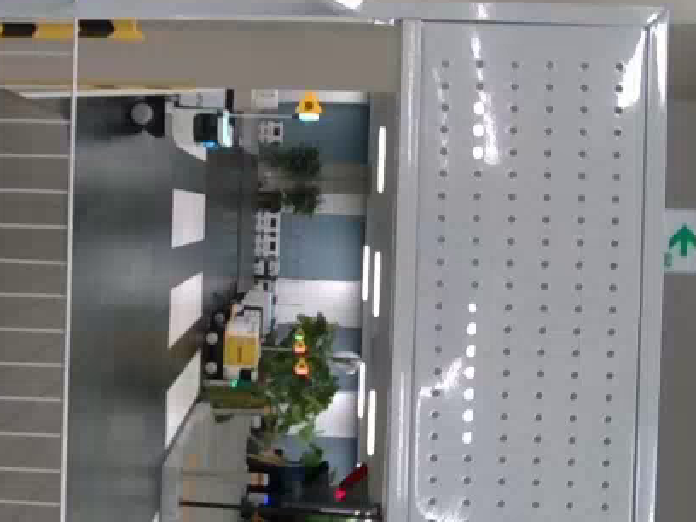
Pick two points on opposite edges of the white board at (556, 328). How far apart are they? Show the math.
Actual span ≈ 19.2 cm
Opposite edges: (394, 322), (658, 332)
Span in the image = √((658 - 394)² + (332 - 322)²) = 264 px
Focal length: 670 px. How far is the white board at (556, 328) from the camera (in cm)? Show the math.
Depth = focal length × actual span / span in the image = 670 × 19.2 / 264 = 48.7 cm
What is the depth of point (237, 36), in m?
1.644
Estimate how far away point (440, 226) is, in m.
0.488
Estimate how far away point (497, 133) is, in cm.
48.7
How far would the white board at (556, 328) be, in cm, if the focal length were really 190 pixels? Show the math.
Depth = focal length × actual span / span in the image = 190 × 19.2 / 264 = 13.8 cm
